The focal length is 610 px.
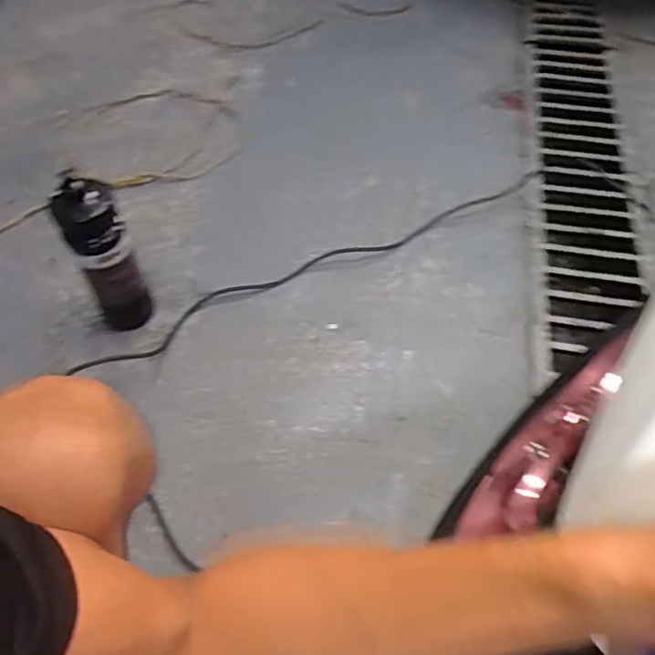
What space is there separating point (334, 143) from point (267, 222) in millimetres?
265

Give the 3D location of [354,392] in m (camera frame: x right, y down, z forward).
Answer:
(0.039, 0.094, 0.874)

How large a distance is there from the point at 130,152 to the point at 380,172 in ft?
1.60

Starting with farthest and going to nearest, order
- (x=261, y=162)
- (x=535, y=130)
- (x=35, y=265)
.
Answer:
(x=535, y=130), (x=261, y=162), (x=35, y=265)

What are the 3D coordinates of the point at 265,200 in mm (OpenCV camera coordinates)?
(-109, -226, 1074)

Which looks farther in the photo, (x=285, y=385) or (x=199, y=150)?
(x=199, y=150)

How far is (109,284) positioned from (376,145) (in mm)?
600

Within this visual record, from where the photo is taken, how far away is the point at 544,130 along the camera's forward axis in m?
1.22

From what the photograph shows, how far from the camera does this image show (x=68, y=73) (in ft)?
4.05

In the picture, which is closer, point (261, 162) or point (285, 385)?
point (285, 385)

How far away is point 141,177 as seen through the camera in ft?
3.59

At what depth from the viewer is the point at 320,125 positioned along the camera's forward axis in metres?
1.23

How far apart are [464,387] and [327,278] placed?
0.28 m

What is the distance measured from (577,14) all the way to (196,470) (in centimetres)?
141.3

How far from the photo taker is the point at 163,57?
116.2cm

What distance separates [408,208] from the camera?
108.9 cm

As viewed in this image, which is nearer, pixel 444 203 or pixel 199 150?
pixel 444 203

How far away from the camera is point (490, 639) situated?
27.3 centimetres

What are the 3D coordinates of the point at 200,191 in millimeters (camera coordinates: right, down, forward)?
(-227, -243, 1080)

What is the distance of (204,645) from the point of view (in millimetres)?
327

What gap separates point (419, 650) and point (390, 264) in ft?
2.51

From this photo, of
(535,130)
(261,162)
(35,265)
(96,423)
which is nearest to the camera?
(96,423)

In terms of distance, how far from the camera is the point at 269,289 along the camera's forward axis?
0.97 metres
